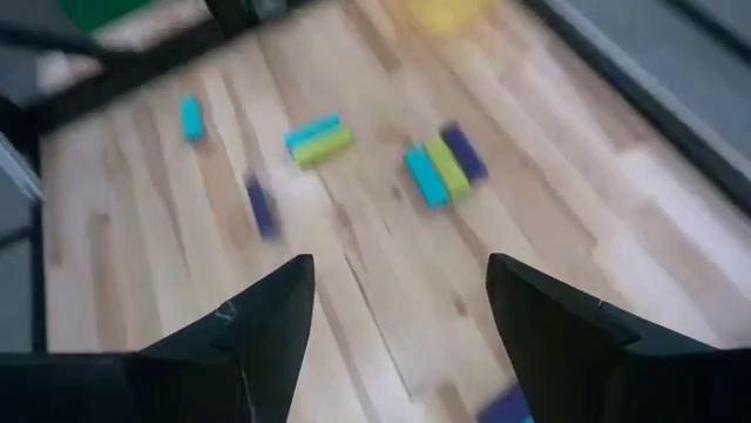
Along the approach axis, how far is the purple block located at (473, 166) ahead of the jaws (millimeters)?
314 millimeters
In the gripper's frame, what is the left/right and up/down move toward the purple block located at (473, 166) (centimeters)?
right 9.8 centimeters, down 4.7 centimeters
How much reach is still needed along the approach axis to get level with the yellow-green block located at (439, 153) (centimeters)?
33.3 centimeters
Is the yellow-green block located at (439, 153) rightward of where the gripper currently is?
yes
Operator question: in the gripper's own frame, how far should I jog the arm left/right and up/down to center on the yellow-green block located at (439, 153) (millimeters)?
right 63 millimeters, down 37 millimeters
